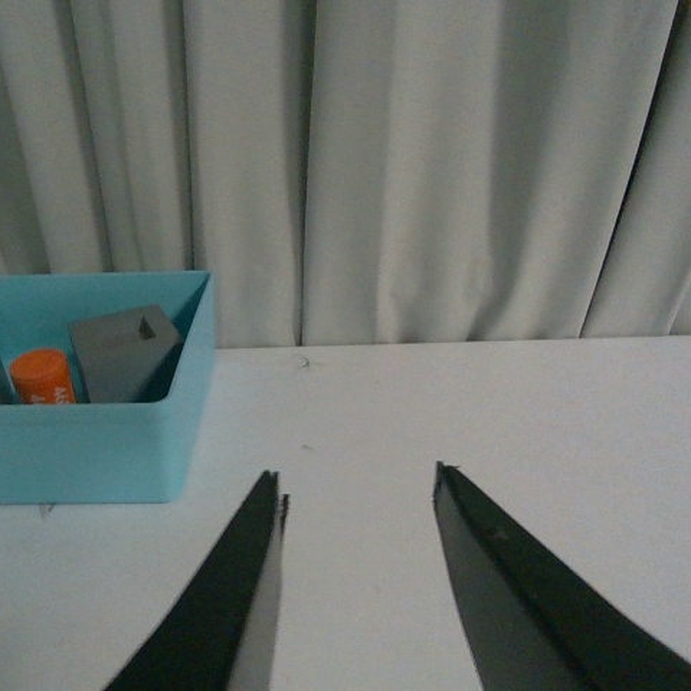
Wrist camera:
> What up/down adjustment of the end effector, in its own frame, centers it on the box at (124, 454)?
down by 20.5 cm
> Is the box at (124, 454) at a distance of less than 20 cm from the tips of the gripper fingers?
no
